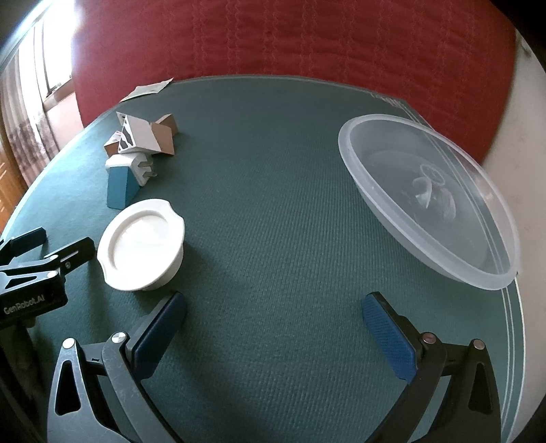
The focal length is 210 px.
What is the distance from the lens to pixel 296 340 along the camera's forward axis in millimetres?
98

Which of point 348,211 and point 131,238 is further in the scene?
point 348,211

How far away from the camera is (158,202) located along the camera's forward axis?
125mm

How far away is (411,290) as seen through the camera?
113 mm

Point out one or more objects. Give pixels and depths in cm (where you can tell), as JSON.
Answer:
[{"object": "clear basin", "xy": [430, 201]}, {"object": "white lid", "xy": [141, 245], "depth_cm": 11.1}]

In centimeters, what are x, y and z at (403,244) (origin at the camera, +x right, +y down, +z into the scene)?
(8.5, 0.8, 12.0)

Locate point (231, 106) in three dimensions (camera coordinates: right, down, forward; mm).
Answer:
(-65, -190, 276)

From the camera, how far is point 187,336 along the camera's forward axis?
0.097 meters

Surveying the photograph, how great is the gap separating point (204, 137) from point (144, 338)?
0.215 meters

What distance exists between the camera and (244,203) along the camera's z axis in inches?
6.05

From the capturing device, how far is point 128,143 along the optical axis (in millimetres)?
142

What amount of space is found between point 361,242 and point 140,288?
13.8 centimetres

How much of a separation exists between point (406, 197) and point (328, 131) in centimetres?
12.5

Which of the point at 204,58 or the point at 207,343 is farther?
the point at 204,58

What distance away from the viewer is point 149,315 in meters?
0.077

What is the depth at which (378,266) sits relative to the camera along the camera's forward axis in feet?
0.407

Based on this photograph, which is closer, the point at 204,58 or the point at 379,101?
the point at 379,101

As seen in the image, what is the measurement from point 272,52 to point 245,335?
0.595 metres
